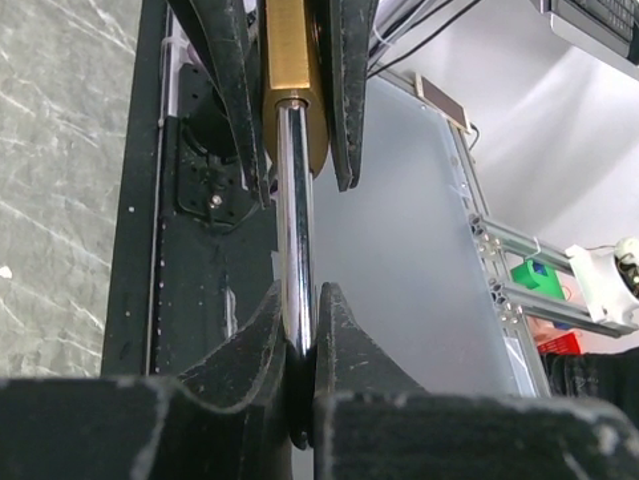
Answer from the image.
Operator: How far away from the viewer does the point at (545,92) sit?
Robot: 108.7 cm.
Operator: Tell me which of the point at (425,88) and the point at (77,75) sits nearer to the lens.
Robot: The point at (77,75).
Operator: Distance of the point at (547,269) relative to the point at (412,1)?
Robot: 51.5 cm.
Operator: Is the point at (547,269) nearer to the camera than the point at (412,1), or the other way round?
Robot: The point at (412,1).
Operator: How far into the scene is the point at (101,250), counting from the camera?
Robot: 42.5 cm.
